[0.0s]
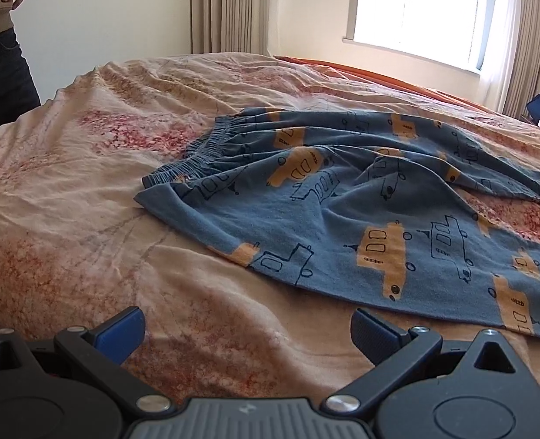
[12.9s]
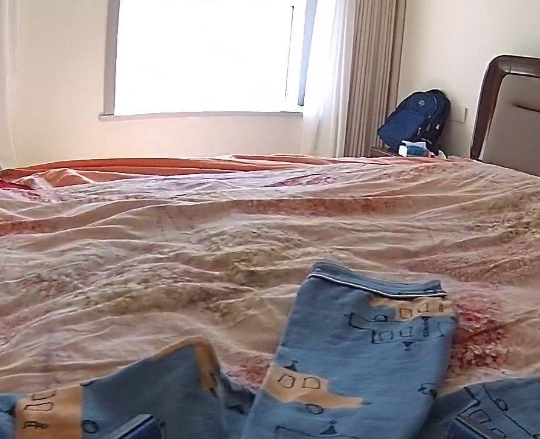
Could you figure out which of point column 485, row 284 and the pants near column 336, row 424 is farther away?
point column 485, row 284

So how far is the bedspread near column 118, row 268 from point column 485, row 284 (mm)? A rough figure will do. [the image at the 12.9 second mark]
387

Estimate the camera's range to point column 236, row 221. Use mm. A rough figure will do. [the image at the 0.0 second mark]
284

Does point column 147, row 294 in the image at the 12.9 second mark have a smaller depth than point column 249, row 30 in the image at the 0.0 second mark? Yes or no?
Yes.

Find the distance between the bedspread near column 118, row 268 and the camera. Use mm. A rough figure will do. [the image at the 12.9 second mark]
437

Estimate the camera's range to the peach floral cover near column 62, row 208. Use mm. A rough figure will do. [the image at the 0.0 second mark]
268

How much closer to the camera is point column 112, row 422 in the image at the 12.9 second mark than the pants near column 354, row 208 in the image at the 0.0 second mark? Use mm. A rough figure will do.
126

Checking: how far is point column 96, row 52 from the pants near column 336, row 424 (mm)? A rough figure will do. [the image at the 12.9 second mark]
2670

